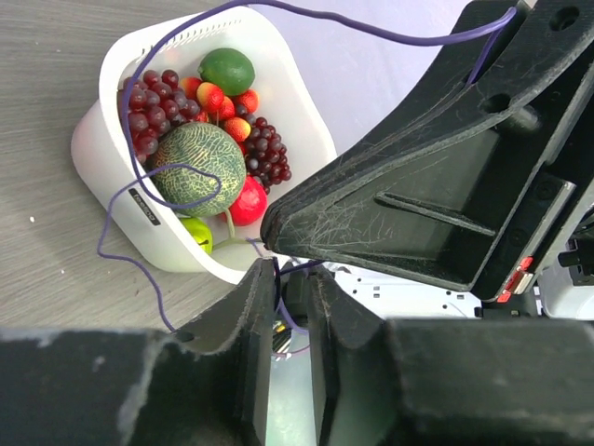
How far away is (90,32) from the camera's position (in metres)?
0.47

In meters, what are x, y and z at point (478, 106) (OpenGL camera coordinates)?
(0.057, 0.037, -0.114)

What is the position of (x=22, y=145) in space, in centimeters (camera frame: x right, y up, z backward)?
(-28.9, 8.1, -38.2)

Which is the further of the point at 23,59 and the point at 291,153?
the point at 291,153

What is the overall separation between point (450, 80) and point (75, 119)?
1.458ft

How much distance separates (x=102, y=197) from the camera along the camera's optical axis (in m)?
0.41

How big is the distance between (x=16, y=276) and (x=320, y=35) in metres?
0.66

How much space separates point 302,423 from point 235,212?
1.307ft

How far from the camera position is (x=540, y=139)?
120 millimetres

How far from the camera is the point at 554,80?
0.11 m

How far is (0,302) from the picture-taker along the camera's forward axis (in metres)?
0.34

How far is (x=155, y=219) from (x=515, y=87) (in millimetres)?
336

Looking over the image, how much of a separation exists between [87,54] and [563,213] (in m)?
0.53

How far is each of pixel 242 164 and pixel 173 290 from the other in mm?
193

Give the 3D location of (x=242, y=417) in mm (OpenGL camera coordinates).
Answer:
(-10, -34, -63)

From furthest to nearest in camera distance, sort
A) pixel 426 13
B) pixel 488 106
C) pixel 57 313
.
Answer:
pixel 426 13
pixel 57 313
pixel 488 106

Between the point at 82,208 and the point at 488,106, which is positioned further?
the point at 82,208

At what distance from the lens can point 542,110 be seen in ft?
0.40

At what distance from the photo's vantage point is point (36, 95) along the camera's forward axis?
0.40 m

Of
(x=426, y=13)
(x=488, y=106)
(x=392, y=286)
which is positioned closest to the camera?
(x=488, y=106)

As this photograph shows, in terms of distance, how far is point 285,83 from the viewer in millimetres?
580

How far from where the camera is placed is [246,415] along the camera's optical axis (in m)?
0.06
